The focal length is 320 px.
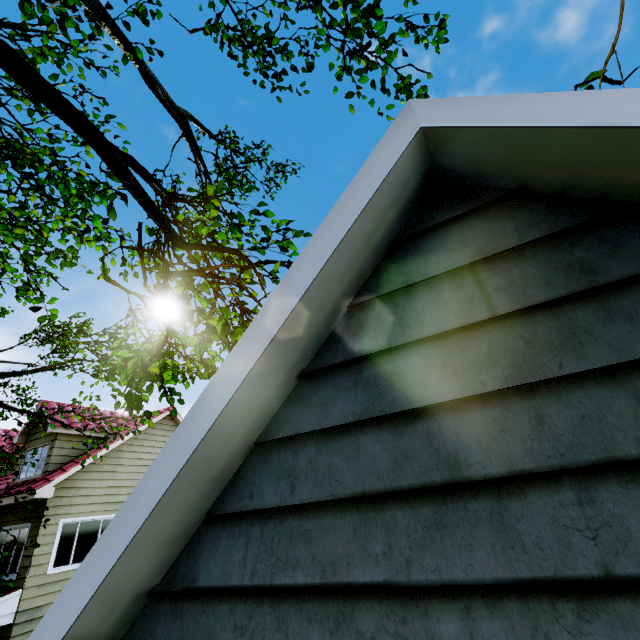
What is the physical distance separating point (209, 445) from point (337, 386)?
54cm

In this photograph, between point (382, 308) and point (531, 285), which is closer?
point (531, 285)

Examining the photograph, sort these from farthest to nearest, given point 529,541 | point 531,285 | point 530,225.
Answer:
point 530,225 → point 531,285 → point 529,541

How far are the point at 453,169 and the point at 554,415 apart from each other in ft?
3.43

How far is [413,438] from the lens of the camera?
1.12 meters

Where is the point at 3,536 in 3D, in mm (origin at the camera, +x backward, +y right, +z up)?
(-10367, -10254, -7014)

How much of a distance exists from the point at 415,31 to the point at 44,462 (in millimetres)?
15962

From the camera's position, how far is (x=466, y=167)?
1.35m

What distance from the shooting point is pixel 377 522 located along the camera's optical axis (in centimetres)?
107

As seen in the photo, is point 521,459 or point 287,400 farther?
point 287,400

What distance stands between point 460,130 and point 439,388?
97cm

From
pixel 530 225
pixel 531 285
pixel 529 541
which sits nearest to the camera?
pixel 529 541

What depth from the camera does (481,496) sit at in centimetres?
97

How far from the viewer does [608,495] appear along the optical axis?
846mm

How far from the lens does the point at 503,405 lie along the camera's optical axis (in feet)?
3.40

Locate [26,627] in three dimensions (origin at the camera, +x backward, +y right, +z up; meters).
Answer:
(-8.75, -8.03, -8.41)

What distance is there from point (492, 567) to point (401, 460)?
1.17ft

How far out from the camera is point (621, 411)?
90cm

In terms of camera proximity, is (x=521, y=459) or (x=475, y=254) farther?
(x=475, y=254)

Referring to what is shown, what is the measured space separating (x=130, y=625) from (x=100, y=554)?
449 millimetres

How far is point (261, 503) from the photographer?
128cm

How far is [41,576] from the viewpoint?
30.6 ft

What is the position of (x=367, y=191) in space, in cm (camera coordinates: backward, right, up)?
(-128, 19, 51)
